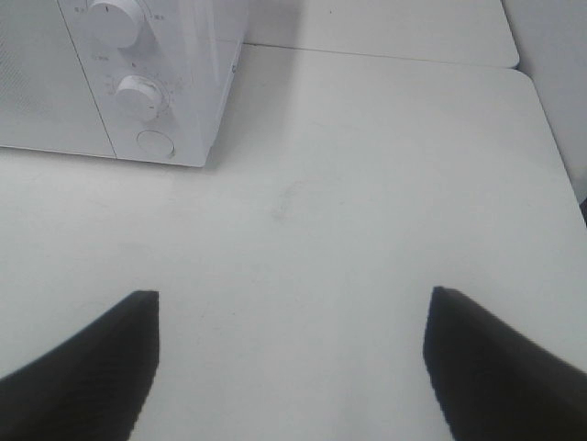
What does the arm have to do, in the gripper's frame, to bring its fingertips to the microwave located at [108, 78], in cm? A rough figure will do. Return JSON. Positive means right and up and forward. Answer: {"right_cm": -15, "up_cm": 3, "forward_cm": 31}
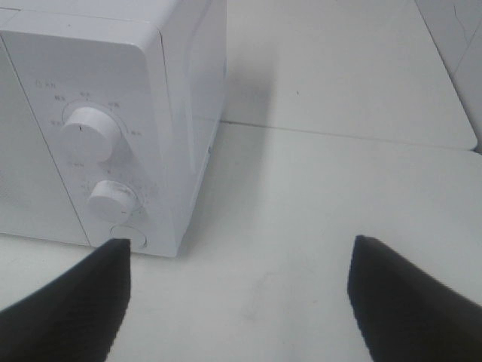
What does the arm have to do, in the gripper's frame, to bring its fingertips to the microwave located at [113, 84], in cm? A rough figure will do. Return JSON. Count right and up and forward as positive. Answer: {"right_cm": -8, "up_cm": 3, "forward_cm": 15}
